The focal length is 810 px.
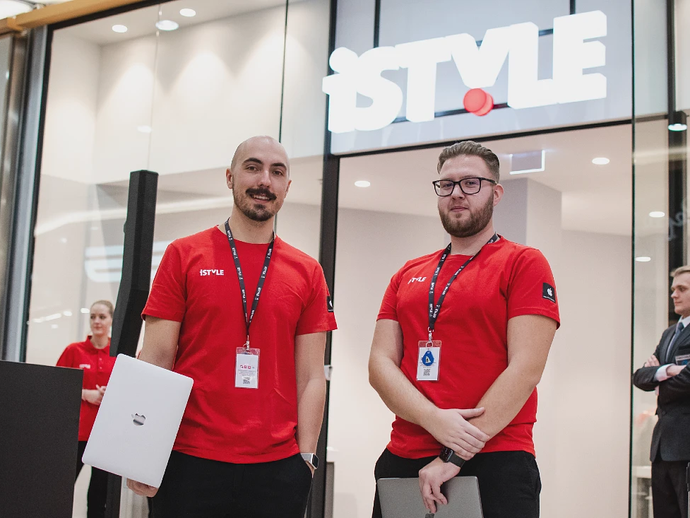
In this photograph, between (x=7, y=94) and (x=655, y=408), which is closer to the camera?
(x=655, y=408)

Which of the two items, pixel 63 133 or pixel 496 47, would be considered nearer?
pixel 496 47

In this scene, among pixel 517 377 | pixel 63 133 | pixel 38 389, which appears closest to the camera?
pixel 38 389

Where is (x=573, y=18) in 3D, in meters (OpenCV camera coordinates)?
(1.37, -1.44, 4.89)

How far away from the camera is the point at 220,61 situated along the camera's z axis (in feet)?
19.4

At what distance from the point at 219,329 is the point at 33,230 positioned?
15.7 feet

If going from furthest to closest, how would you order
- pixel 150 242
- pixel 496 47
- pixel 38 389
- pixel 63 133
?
pixel 63 133 > pixel 496 47 > pixel 150 242 > pixel 38 389

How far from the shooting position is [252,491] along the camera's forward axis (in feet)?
7.13

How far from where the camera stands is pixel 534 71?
16.4 ft

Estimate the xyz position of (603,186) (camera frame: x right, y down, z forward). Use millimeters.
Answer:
(2329, -649, 7323)

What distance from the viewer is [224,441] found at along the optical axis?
2.17 meters

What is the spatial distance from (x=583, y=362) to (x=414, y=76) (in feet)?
14.2

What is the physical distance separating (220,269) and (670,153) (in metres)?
2.89

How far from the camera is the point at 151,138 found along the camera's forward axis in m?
5.95

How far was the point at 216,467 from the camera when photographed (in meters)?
2.16

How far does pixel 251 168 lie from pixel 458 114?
316cm

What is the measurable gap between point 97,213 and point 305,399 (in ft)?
14.3

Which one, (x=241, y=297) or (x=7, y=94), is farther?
(x=7, y=94)

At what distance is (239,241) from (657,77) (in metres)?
2.92

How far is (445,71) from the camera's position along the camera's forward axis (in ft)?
17.8

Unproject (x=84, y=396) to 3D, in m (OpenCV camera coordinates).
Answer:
(-1.62, 0.86, 5.08)

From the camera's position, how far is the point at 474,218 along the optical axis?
2238 mm

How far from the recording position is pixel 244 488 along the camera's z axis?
217 centimetres
